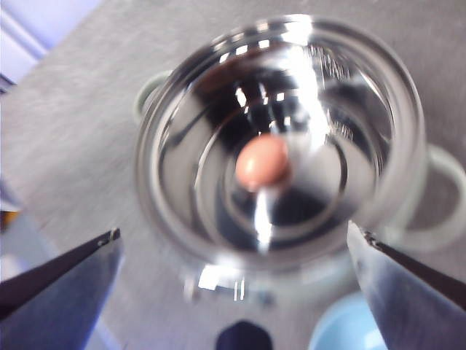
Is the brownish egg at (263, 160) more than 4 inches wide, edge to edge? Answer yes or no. No.
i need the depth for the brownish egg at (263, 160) Roughly 12.2 inches.
